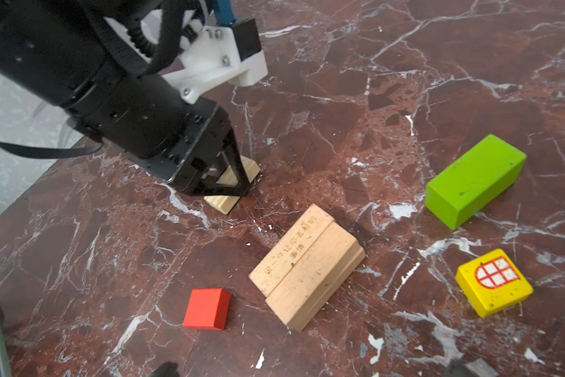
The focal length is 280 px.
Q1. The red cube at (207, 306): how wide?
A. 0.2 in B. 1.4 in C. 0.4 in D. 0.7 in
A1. B. 1.4 in

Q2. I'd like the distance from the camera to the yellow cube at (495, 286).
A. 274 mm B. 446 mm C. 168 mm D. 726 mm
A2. C. 168 mm

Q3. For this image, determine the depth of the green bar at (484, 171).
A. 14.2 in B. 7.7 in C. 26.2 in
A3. B. 7.7 in

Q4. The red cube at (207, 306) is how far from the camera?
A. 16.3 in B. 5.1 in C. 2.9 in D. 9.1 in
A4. D. 9.1 in

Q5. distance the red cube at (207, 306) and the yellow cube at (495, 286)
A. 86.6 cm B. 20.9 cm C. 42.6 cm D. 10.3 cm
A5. B. 20.9 cm

